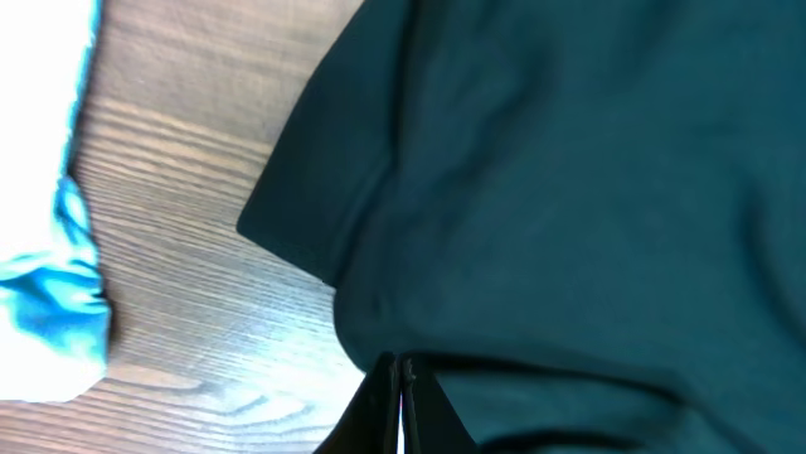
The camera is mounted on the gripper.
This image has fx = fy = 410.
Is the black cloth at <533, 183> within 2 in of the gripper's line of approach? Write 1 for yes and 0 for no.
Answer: 0
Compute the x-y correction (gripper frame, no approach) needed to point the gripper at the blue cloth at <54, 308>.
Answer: 8 in to the left / 3 in down
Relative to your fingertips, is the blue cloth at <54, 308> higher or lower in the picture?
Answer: higher
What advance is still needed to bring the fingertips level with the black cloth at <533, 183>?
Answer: ~6 in
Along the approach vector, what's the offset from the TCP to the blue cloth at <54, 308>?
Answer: ~4 in
